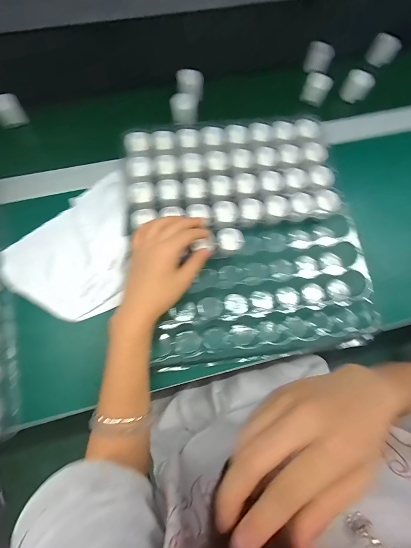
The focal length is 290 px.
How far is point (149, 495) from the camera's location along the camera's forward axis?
0.805 ft

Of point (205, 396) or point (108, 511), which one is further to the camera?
point (205, 396)

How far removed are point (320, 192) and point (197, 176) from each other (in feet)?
0.568

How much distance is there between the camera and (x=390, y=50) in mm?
507

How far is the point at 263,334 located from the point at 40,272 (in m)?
0.306

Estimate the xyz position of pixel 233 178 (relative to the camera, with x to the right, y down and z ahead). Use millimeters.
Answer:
(40, -135, 409)

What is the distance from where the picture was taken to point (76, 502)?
19.9cm

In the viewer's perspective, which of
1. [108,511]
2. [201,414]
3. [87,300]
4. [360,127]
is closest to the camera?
[108,511]

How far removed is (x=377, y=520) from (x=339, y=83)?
587mm

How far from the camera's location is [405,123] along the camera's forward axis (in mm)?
836

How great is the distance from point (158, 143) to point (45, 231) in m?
0.200

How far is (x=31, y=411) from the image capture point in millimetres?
356

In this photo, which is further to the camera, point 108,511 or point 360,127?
point 360,127

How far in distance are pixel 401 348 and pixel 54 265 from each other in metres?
1.133

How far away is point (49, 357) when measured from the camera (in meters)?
0.396

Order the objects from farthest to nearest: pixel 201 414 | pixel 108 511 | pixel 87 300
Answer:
1. pixel 201 414
2. pixel 87 300
3. pixel 108 511

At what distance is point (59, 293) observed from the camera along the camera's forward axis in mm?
376

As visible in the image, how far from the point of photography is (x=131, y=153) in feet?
1.334

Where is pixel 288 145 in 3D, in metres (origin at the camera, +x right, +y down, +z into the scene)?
(0.121, -0.186, 0.420)

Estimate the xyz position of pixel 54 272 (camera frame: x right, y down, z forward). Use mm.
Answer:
(-201, -2, 384)

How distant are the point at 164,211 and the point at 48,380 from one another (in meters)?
0.274

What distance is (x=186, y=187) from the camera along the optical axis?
400 mm

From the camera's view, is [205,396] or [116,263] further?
[205,396]
